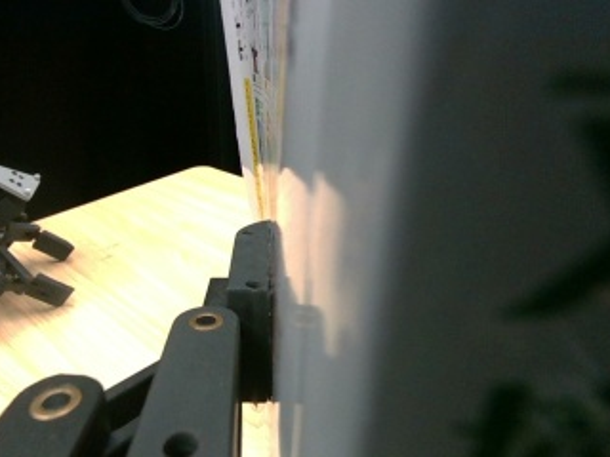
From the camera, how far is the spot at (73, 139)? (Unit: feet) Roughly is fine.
5 ft
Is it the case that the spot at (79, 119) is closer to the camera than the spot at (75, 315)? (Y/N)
N
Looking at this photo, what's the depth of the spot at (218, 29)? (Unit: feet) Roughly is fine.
5 ft
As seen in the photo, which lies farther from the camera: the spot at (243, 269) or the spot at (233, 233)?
The spot at (233, 233)
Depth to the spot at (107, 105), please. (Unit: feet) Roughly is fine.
5 ft
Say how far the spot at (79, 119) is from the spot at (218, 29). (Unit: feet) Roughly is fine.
2 ft
